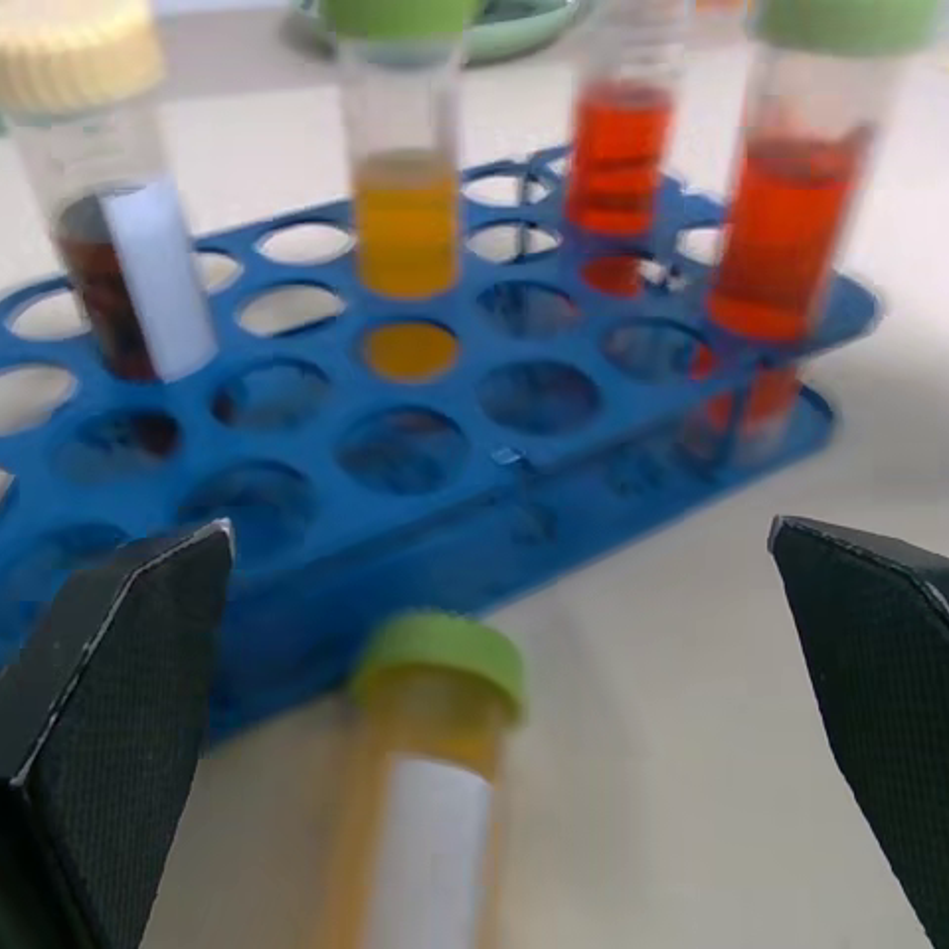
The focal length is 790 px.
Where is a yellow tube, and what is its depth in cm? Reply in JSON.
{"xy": [412, 884], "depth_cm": 12.2}
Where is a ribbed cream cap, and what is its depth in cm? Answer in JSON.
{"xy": [42, 58], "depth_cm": 13.5}
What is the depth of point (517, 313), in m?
0.214
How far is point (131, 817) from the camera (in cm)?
6.9
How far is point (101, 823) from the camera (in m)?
0.064
